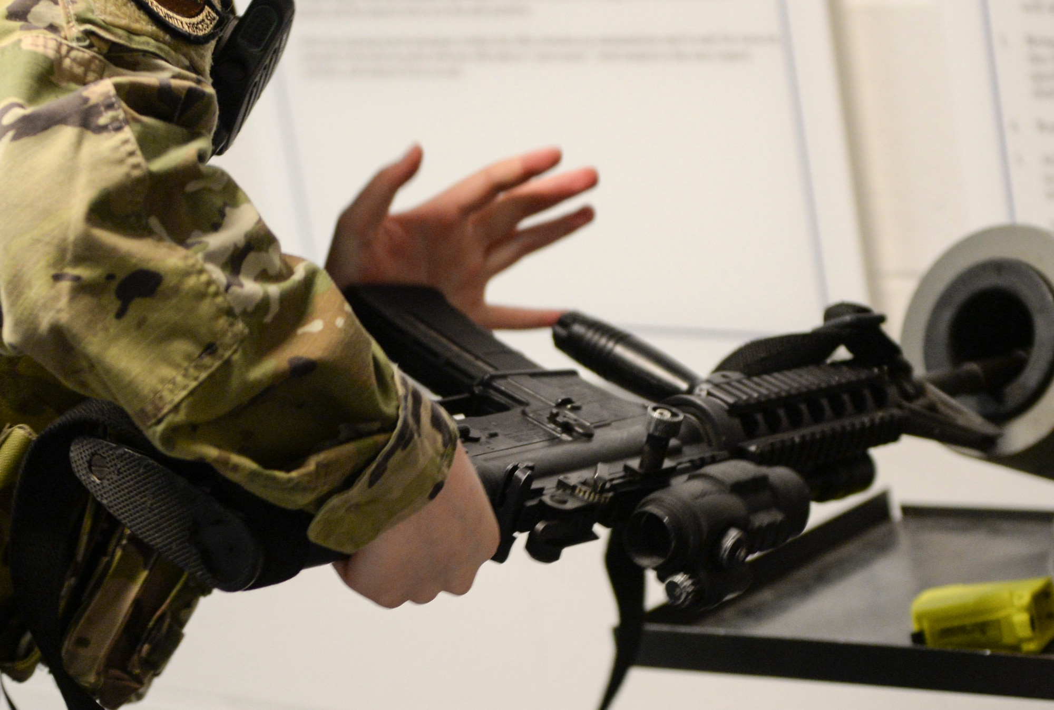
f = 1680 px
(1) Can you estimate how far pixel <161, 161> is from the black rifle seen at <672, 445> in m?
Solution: 0.373 m
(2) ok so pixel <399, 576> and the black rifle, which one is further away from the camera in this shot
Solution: the black rifle
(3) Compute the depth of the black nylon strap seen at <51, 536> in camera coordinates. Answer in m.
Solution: 0.935 m
